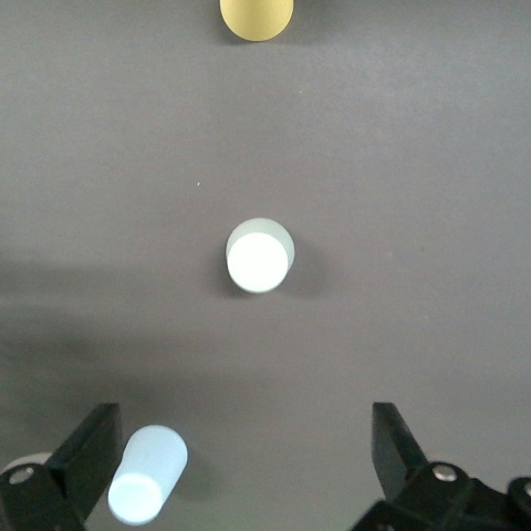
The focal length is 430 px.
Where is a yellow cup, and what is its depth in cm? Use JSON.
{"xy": [252, 19], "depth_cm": 40.6}
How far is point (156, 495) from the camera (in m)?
0.434
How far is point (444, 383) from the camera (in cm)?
50.7
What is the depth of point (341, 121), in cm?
46.0
